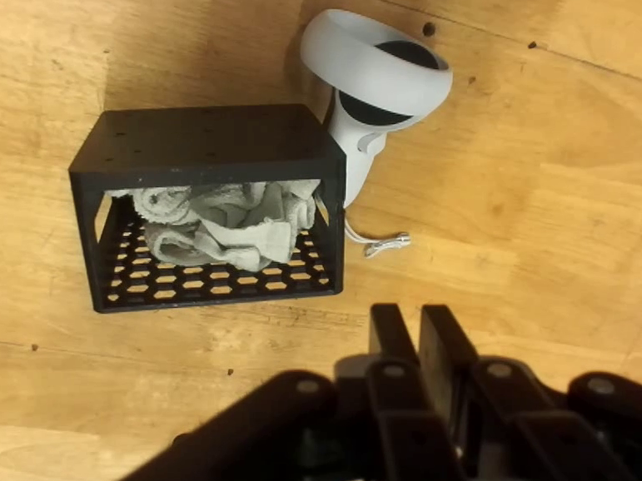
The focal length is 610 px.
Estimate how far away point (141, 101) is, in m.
0.402
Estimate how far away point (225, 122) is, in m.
0.370
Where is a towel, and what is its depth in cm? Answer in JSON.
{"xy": [224, 222], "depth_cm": 34.3}
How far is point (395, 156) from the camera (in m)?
0.449
